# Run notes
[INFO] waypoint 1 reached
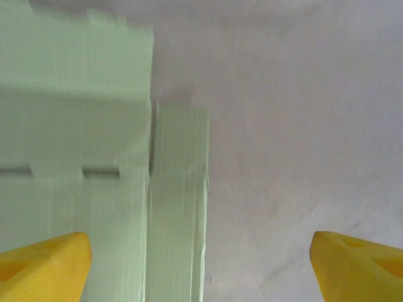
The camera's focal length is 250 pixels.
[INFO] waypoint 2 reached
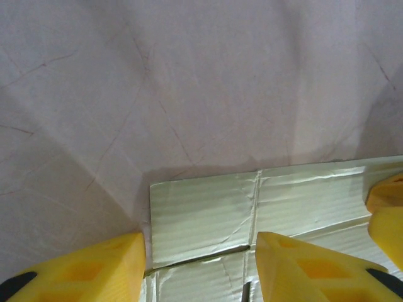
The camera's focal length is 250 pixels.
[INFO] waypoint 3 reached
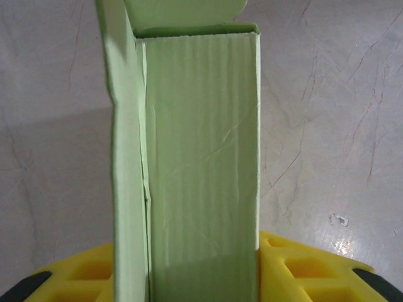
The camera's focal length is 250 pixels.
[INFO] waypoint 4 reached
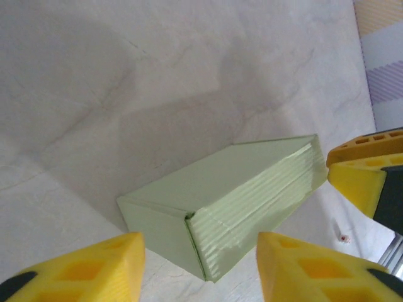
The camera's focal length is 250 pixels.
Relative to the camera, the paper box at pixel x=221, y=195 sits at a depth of 14.4 cm.
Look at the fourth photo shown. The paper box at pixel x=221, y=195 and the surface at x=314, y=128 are 33.1 cm apart.
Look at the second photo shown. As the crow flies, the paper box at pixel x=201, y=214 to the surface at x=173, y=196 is 1.6 cm.
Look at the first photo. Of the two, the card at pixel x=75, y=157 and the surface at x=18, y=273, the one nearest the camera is the surface at x=18, y=273.
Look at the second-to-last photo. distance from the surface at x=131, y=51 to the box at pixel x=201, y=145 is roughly 3.3 cm
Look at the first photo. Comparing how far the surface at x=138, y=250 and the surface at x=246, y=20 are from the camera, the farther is the surface at x=246, y=20.
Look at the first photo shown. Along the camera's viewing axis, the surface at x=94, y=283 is 14.4 cm out.
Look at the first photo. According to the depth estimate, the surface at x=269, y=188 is 18.1 cm from the camera.
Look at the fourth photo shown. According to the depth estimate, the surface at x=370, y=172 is 15.5 cm from the camera.
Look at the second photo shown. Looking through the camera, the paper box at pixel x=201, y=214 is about 10.0 cm away.
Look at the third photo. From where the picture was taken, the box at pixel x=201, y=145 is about 7.4 cm away.
